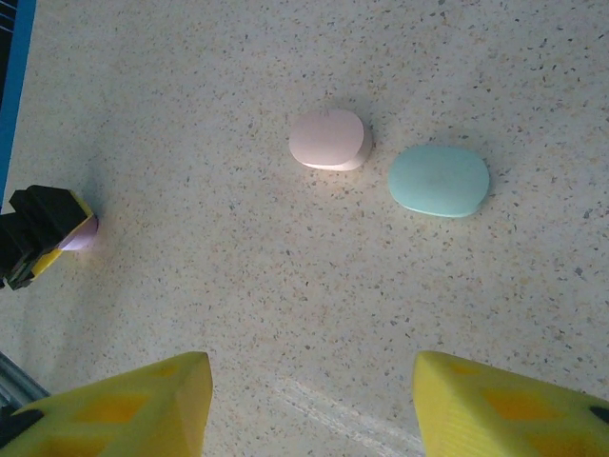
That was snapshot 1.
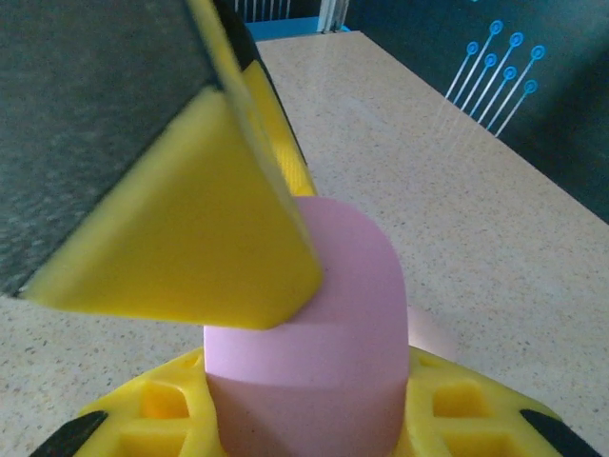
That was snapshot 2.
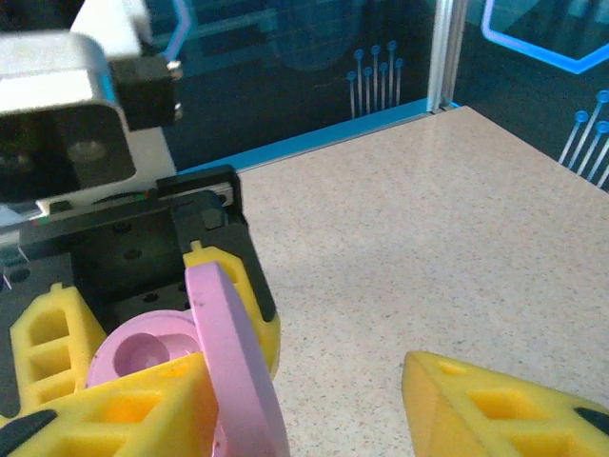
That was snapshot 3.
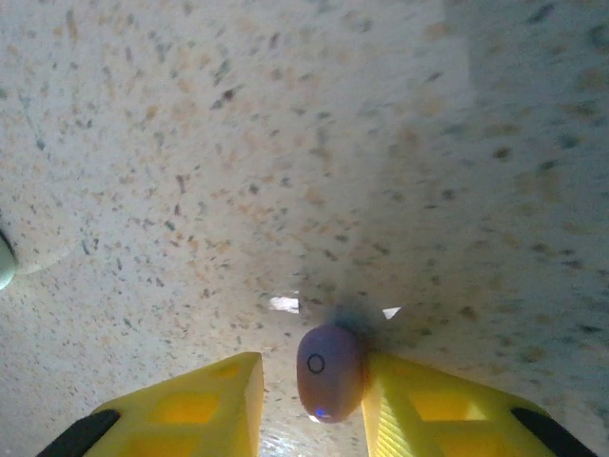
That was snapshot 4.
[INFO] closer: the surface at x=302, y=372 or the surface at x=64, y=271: the surface at x=302, y=372
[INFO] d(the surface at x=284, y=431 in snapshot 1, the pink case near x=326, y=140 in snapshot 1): 22 centimetres
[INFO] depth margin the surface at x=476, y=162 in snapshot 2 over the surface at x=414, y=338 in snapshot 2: 22 centimetres
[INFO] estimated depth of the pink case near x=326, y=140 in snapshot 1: 26 centimetres
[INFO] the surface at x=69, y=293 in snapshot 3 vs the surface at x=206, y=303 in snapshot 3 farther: the surface at x=69, y=293 in snapshot 3
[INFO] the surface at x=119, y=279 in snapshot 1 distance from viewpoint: 41 centimetres
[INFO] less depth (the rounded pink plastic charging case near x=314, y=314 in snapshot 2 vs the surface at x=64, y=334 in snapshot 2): the rounded pink plastic charging case near x=314, y=314 in snapshot 2
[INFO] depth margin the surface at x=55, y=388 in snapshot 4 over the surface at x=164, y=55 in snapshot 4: 14 centimetres
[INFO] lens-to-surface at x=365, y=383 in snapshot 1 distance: 26 centimetres
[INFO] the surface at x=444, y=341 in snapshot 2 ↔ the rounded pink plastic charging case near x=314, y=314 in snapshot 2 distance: 28 centimetres
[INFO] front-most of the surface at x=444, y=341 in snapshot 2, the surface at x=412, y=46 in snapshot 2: the surface at x=444, y=341 in snapshot 2
